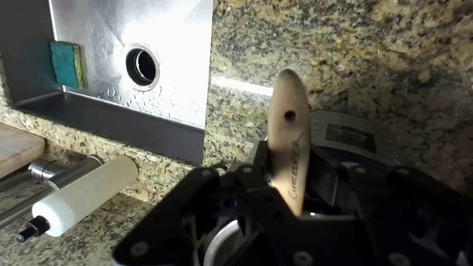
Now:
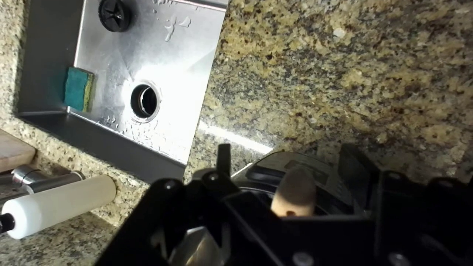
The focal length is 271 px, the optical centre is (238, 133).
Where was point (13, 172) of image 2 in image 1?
[30, 167]
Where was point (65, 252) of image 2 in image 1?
[105, 236]
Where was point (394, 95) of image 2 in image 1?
[439, 23]
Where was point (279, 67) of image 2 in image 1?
[294, 8]
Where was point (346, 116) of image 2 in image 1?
[380, 57]
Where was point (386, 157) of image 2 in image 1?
[429, 97]
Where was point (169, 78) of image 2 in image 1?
[163, 37]
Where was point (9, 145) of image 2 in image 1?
[16, 139]
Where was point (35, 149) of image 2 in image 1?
[44, 139]
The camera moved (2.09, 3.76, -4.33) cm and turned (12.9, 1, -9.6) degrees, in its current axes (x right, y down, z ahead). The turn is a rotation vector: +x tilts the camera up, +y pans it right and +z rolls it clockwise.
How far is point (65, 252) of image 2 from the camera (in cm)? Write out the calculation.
Same point in image 1: (105, 236)
Lens distortion: small
With the camera's turn undone = (105, 236) rotated by (-12.9, -1, 9.6) degrees = (61, 286)
Disparity in y = 286 - 252 = 34 px
Pixels from centre = 286 - 133 = 153 px
Depth = (focal length · move down - pixels from centre · move ahead) / disparity = (271 · 3.76 - 153 · (-4.33)) / 34 = (1018.96 - (-662.49)) / 34 = 1681.45 / 34 = 49.5 cm
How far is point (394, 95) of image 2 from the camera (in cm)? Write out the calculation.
Same point in image 1: (439, 23)
Lens distortion: small
With the camera's turn undone = (439, 23) rotated by (-12.9, -1, 9.6) degrees = (432, 121)
Disparity in x = 432 - 394 = 38 px
Pixels from centre = 432 - 238 = 194 px
Depth = (focal length · move right - pixels from centre · move ahead) / disparity = (271 · 2.09 - 194 · (-4.33)) / 38 = (566.39 - (-840.02)) / 38 = 1406.41 / 38 = 37.0 cm
